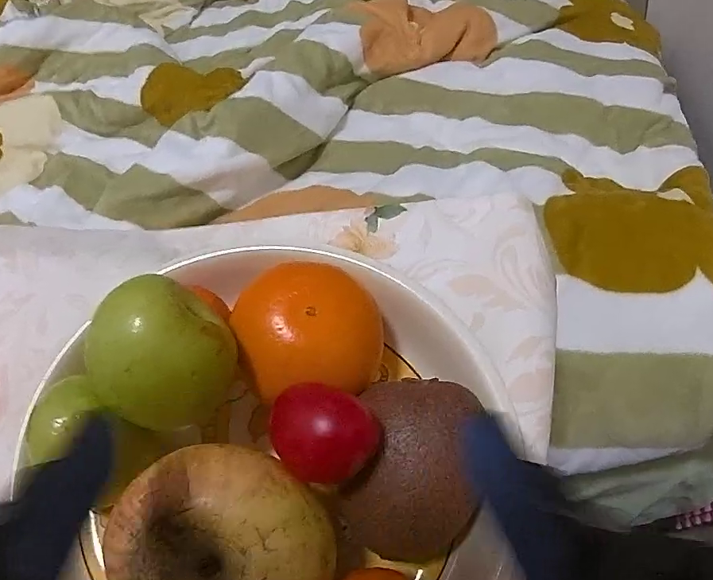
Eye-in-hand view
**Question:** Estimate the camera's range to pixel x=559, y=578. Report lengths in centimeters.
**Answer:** 7.2 cm

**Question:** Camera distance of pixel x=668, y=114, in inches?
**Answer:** 21.1 in

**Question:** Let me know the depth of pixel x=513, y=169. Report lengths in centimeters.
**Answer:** 46.5 cm

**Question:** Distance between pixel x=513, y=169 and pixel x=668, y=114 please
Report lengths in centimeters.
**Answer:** 30.2 cm

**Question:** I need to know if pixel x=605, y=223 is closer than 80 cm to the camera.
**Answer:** yes

